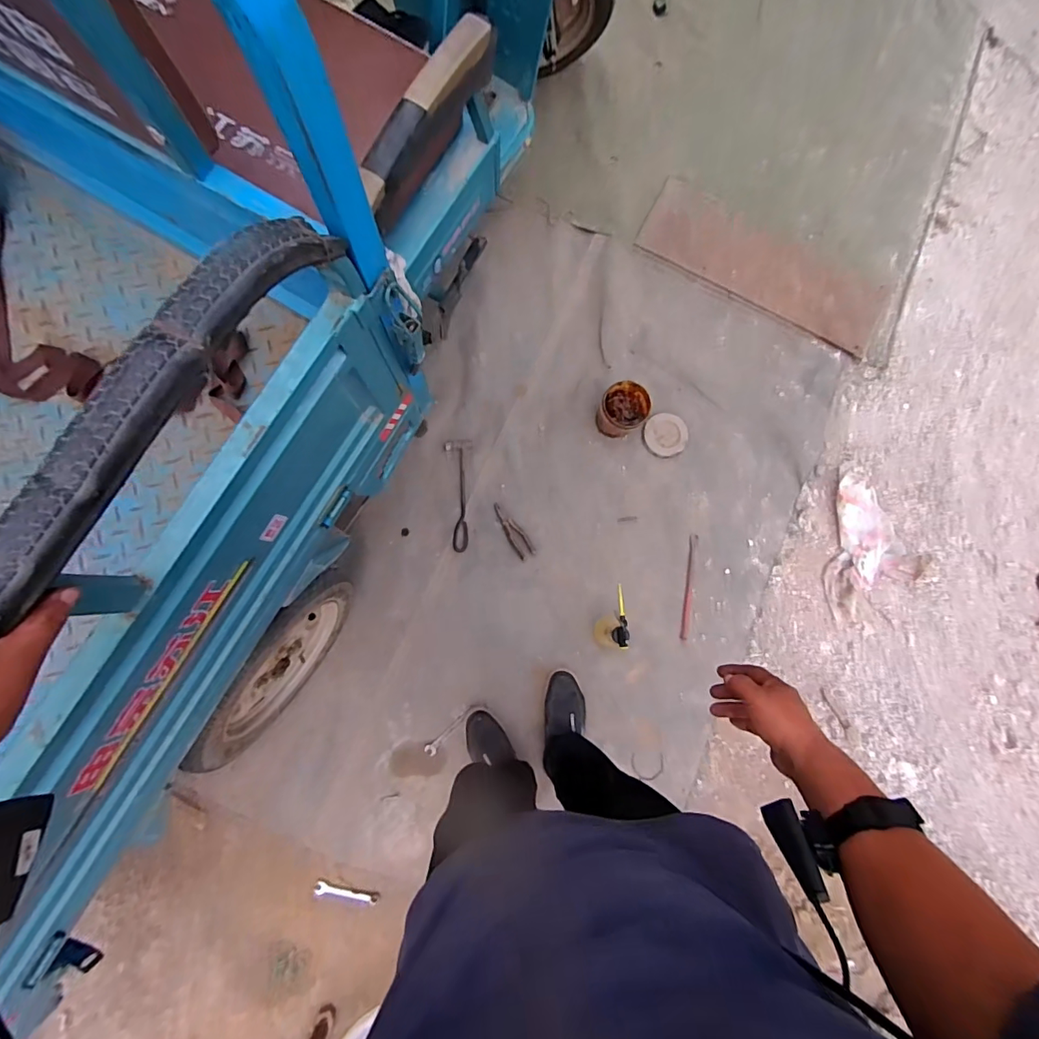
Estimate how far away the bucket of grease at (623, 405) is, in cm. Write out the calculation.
Opposite edges: (623, 380), (623, 436)
True span parallel to the image plane ≈ 15.3 cm
Apparent span = 436 - 380 = 56 px
Focal length ≈ 470 px
Distance from the camera = focal length × true span / apparent span = 470 × 15.3 / 56 = 128.4 cm
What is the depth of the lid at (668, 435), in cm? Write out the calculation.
Opposite edges: (642, 435), (688, 435)
True span parallel to the image plane ≈ 12.9 cm
Apparent span = 688 - 642 = 46 px
Distance from the camera = focal length × true span / apparent span = 470 × 12.9 / 46 = 131.8 cm
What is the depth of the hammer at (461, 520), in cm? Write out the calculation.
Opposite edges: (455, 439), (456, 553)
True span parallel to the image plane ≈ 30.9 cm
Apparent span = √((456 - 455)² + (553 - 439)²) = 114 px
Distance from the camera = focal length × true span / apparent span = 470 × 30.9 / 114 = 127.4 cm
